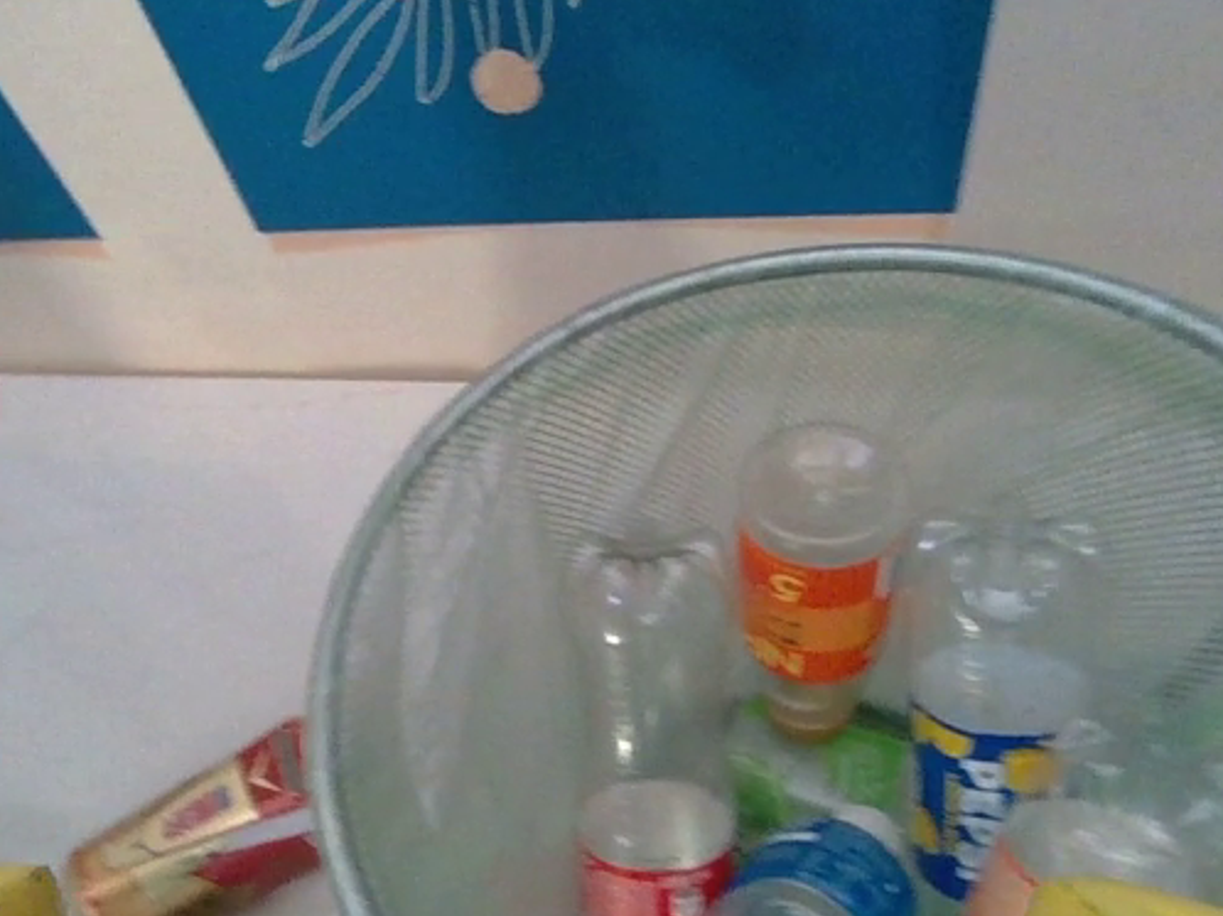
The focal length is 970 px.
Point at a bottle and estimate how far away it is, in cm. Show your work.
Position in the image: (823, 504)
Opposite edges: (740, 582), (890, 582)
Span in pixels = 890 − 740 = 150 px
Real span ≈ 4.9 cm
Depth = focal length × real span / span in pixels = 970 × 4.9 / 150 = 31.7 cm
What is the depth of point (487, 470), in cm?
29.5
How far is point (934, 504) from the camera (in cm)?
32.9
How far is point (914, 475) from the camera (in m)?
0.33
